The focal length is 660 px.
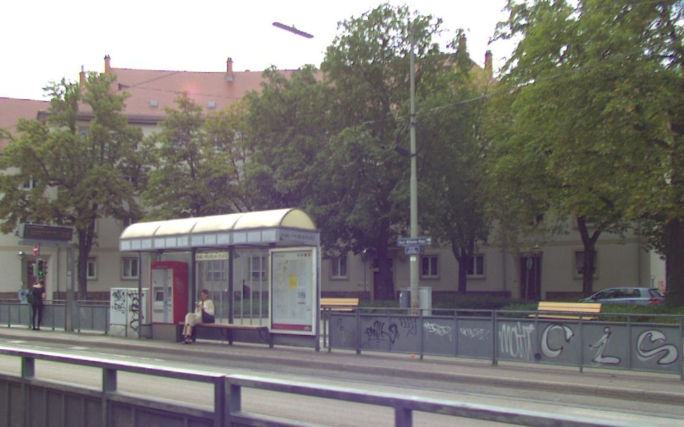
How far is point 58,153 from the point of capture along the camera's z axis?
1454 inches

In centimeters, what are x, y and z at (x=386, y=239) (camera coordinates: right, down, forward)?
(201, 122, 3138)

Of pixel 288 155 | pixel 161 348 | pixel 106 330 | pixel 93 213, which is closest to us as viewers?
pixel 161 348

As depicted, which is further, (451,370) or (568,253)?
(568,253)

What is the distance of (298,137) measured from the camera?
29.4 m

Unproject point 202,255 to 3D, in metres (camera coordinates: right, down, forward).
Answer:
(-3.49, 1.02, 16.09)

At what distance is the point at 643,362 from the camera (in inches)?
414

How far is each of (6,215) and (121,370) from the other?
3193 cm

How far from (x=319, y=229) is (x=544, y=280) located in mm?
31371

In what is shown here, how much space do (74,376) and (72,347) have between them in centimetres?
551

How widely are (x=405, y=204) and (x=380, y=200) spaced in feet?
12.1

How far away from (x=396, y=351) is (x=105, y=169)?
99.6ft

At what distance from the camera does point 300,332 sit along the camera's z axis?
46.0 ft

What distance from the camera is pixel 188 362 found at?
1255 centimetres

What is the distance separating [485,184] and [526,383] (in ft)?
52.7

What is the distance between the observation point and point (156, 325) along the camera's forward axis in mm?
16215

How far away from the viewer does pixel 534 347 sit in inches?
448

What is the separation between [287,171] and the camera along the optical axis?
94.6 ft

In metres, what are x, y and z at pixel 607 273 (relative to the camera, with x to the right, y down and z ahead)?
(15.51, 3.55, 40.74)

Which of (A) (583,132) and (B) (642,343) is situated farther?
(A) (583,132)

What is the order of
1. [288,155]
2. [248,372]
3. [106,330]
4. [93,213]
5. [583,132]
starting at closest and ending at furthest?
[248,372]
[106,330]
[583,132]
[288,155]
[93,213]

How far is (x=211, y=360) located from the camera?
12.7 m
